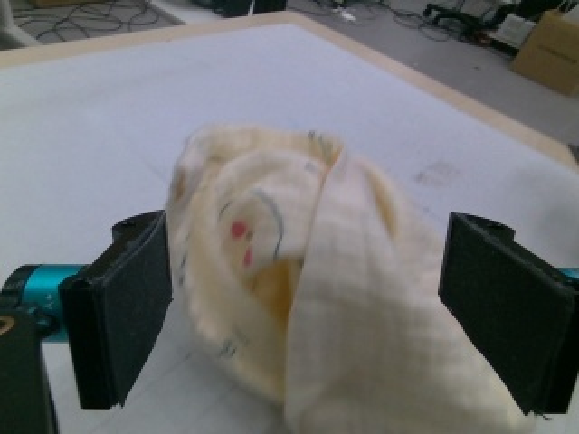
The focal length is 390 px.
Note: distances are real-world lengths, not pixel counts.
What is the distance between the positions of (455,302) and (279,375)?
0.083 m

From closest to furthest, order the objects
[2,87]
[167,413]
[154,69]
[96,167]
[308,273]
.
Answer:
1. [308,273]
2. [167,413]
3. [96,167]
4. [2,87]
5. [154,69]

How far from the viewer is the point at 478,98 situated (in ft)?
7.352

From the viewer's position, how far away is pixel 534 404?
7.1cm

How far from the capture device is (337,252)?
0.132 meters

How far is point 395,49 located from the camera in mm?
2540

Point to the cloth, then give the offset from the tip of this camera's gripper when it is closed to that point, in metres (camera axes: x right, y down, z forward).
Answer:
(310, 272), offset (0.003, 0.011, 0.018)

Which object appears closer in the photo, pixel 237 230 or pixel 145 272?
pixel 145 272

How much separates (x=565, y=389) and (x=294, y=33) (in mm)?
506

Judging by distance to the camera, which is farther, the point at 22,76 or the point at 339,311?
the point at 22,76

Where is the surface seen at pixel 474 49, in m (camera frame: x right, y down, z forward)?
(1.338, -1.212, 2.902)

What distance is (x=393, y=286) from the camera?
132 millimetres

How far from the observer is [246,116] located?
33.0cm

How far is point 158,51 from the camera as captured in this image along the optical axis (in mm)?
381

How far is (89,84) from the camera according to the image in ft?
1.029

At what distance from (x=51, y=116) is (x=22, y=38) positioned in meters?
1.648

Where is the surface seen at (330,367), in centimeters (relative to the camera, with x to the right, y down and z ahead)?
(1.4, 5.3, 13.9)

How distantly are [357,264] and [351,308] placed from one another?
0.048 feet
